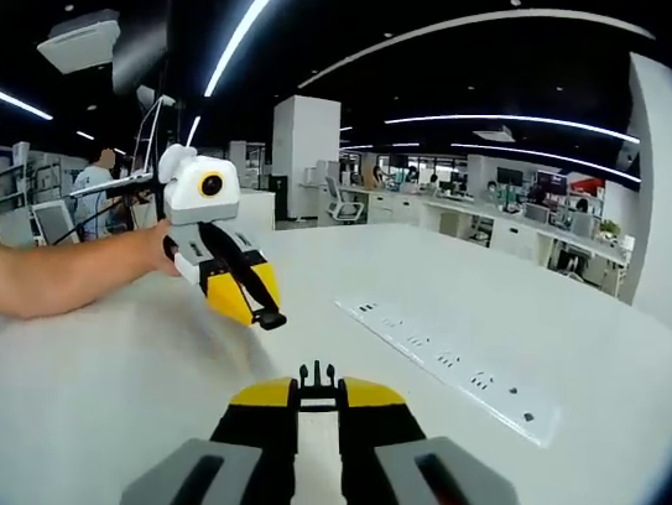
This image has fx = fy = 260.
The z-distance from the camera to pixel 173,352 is 0.203 m.
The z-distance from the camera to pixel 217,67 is 2.676 m.
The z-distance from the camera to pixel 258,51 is 2.657 m.
